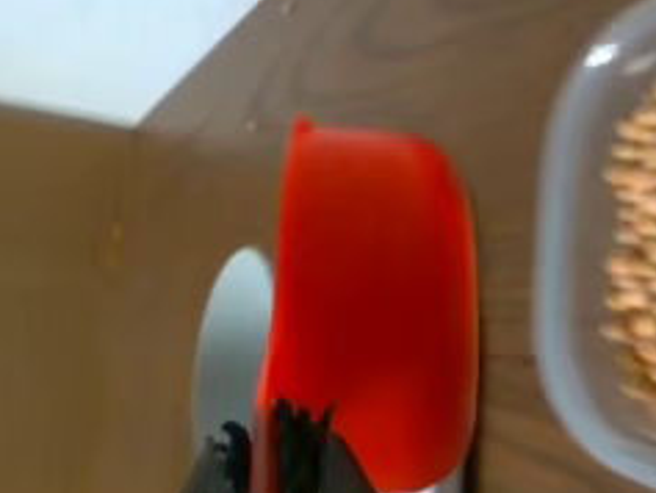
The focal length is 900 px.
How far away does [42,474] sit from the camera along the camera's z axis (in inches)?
44.60

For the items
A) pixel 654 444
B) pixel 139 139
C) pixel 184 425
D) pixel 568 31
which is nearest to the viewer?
pixel 654 444

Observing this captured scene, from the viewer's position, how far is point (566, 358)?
0.238 meters

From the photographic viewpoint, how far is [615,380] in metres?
0.231

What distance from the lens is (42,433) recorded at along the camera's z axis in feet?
3.731

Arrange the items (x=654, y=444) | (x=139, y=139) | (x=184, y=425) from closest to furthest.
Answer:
(x=654, y=444) < (x=184, y=425) < (x=139, y=139)

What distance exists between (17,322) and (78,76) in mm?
343

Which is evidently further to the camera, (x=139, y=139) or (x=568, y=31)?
(x=139, y=139)

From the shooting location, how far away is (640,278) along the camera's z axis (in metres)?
0.236

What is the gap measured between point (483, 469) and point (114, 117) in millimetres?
890

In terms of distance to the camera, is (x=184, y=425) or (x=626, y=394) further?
(x=184, y=425)

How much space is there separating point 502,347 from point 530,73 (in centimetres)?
11.7

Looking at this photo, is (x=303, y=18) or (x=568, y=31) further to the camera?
(x=303, y=18)

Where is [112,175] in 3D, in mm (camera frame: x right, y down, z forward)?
(-295, -97, 1201)

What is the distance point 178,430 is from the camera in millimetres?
801

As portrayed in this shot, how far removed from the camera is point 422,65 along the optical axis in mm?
480

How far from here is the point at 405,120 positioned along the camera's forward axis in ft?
1.601

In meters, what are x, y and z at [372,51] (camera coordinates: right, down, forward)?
(0.026, -0.118, 0.538)

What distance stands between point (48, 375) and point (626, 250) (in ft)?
3.346

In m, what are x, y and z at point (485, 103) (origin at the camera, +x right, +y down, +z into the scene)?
(0.072, -0.066, 0.419)

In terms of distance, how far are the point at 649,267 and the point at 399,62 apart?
29.3cm

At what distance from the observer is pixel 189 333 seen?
2.679 ft

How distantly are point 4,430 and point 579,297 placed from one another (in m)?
1.023
